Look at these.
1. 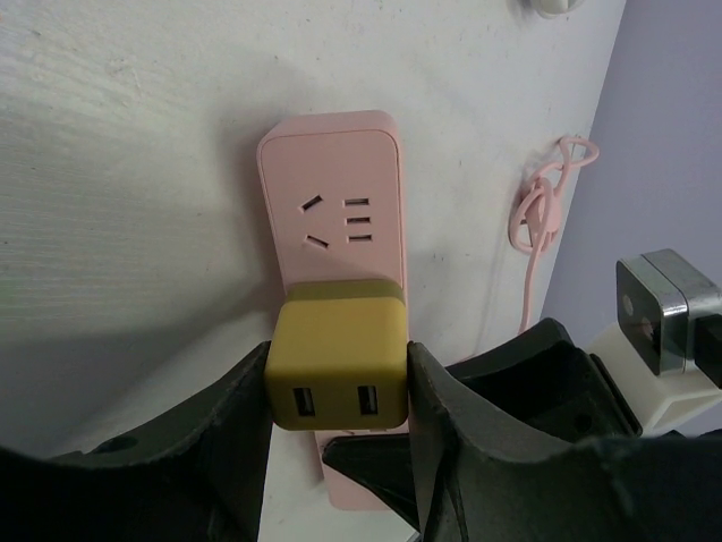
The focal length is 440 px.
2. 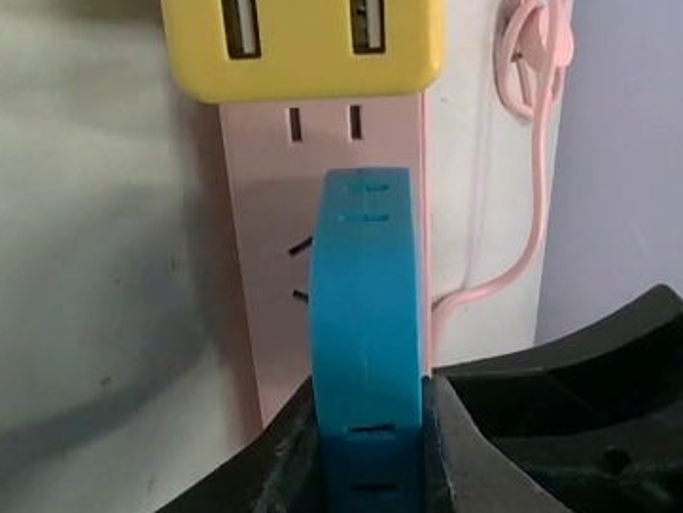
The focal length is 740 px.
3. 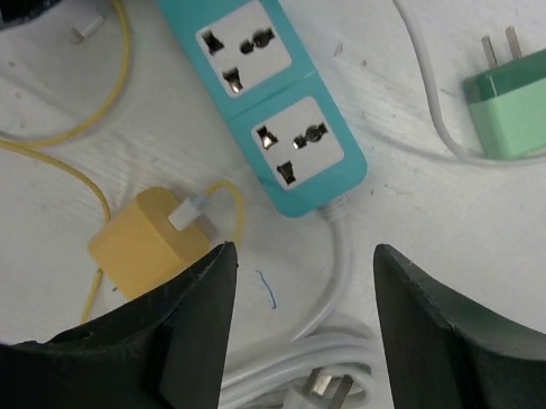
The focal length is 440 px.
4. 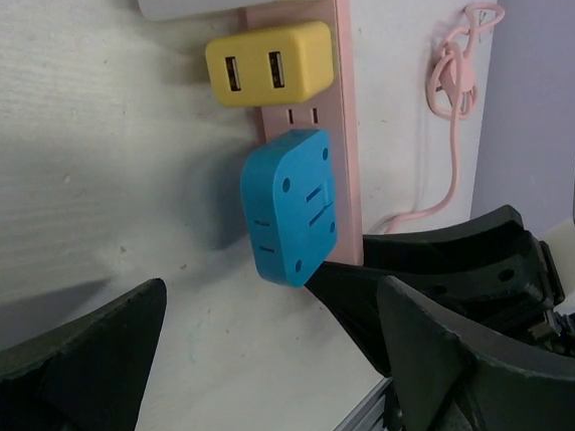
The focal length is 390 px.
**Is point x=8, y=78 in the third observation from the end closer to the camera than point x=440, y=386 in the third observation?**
No

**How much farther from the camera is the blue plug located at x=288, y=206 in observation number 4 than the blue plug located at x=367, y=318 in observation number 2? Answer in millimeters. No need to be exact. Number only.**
55

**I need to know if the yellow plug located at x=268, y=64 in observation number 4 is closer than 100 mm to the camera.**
No

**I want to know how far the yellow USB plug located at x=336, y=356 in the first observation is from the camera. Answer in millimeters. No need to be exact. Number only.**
124

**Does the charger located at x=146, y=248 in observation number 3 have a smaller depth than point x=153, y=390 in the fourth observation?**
No

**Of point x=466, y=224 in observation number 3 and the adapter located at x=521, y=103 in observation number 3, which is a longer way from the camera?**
point x=466, y=224 in observation number 3

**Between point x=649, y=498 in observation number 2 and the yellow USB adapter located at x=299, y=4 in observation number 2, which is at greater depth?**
point x=649, y=498 in observation number 2

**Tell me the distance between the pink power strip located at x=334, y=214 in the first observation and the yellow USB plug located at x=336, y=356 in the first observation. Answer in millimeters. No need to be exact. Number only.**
45

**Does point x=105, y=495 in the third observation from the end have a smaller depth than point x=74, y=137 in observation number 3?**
Yes

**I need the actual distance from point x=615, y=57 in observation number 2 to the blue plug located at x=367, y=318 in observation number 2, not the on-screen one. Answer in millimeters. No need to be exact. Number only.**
705

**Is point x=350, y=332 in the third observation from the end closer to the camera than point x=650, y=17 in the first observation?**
Yes

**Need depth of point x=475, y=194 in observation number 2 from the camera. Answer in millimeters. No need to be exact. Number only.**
413

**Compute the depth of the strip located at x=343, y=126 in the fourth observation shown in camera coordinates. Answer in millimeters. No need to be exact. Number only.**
186

